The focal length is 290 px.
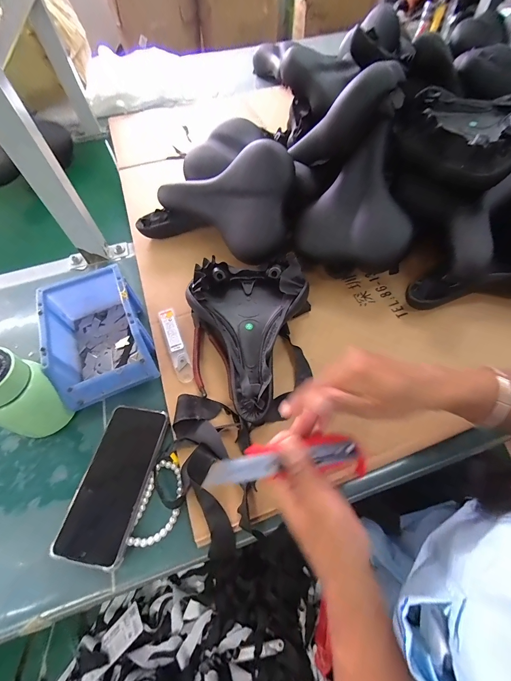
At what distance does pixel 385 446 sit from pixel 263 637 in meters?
0.83

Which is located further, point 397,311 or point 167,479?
point 397,311

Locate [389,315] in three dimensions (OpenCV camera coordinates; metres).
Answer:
(0.210, -0.039, 0.448)

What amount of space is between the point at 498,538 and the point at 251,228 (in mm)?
443

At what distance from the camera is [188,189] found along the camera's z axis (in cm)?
46.4

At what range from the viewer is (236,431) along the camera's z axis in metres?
0.36

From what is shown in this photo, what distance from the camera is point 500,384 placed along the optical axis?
10.36 inches

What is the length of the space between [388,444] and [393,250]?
26.2cm

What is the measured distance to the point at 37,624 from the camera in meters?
0.28

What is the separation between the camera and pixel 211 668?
75.0cm

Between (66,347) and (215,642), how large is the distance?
0.90 metres

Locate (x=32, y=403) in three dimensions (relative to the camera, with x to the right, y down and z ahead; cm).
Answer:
(-26.6, 7.5, 34.7)

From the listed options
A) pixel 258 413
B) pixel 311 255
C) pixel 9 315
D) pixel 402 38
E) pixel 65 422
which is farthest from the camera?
pixel 402 38

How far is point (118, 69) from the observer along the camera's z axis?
101.7 centimetres

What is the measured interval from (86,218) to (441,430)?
2.009 ft

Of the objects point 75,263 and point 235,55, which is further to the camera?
point 235,55

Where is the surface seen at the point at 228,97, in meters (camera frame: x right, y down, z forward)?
(-0.083, -0.766, 0.910)

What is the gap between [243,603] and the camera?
32.68 inches

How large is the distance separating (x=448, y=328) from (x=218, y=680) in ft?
3.33

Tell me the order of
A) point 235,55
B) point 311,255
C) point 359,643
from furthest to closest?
1. point 235,55
2. point 311,255
3. point 359,643

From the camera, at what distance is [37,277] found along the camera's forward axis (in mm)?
528

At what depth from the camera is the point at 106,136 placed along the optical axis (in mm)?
836

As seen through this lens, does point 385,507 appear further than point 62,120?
No
